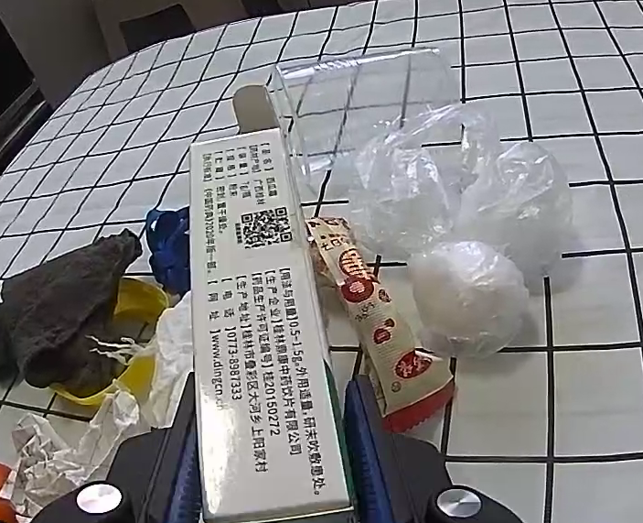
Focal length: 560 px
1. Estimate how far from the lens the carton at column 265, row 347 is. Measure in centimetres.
About 10.6 centimetres
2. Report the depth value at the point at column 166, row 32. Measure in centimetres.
About 93.9 centimetres
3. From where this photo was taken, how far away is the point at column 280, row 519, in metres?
About 0.085 metres
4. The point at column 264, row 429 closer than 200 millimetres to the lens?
Yes
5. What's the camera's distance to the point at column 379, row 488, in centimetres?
About 8.4 centimetres
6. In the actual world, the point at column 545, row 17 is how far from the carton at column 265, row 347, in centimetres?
About 40.4 centimetres
